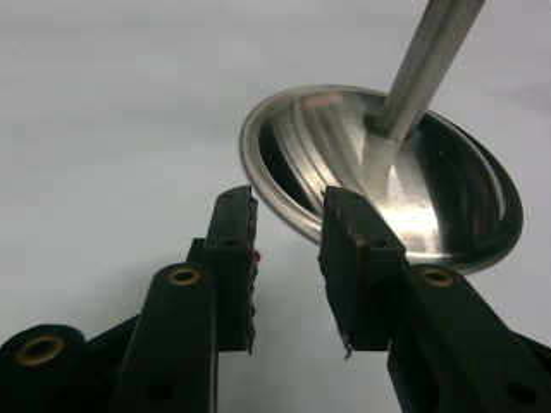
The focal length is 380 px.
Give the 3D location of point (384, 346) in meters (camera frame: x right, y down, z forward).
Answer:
(0.024, 0.031, 0.083)

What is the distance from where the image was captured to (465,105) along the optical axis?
27.0cm

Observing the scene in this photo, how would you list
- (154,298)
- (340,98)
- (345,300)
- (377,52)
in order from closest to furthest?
(154,298) < (345,300) < (340,98) < (377,52)

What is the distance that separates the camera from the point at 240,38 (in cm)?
28.3

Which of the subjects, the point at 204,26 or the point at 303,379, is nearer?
the point at 303,379

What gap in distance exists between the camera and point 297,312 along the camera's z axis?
0.133m

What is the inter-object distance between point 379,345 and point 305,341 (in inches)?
1.86

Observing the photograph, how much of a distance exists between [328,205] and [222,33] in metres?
0.232

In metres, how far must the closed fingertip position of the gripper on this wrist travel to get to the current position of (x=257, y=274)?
0.039

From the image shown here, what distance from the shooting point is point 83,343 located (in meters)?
0.056

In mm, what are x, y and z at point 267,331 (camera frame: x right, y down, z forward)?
(-3, 42, 126)

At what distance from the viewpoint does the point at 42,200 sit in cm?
14.5

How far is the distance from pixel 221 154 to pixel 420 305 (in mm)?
137

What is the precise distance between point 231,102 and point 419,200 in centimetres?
11.7

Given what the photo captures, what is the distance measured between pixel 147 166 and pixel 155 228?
0.038 metres

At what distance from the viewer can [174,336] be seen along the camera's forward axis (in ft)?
0.181

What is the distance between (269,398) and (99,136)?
0.141 m

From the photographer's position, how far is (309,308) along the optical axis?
5.31 inches

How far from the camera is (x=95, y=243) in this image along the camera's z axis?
0.446 ft

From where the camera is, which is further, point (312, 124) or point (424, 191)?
point (312, 124)

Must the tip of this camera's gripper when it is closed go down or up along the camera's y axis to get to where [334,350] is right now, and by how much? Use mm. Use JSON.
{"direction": "down", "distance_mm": 46}

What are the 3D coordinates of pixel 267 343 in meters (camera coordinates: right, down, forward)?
(-0.003, 0.045, 0.123)

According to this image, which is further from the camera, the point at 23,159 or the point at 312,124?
the point at 312,124

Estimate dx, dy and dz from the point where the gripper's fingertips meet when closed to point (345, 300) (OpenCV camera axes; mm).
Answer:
(13, 19, -26)

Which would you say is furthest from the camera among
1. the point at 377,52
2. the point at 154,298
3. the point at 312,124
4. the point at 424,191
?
the point at 377,52

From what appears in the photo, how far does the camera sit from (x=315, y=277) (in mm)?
144

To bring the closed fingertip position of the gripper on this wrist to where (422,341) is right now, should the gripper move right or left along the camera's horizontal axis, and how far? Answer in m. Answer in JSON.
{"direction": "right", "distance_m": 0.021}
